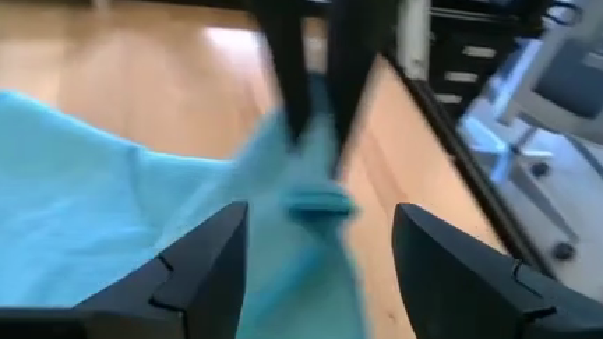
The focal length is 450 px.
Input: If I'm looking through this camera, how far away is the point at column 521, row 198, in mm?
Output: 1623 mm
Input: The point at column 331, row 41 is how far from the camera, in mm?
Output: 119 mm
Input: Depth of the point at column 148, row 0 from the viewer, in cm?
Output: 44 cm
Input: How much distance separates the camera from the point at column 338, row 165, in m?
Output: 0.13 m
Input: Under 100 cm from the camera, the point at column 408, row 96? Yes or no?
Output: Yes
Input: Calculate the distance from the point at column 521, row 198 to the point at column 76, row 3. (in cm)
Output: 158 cm
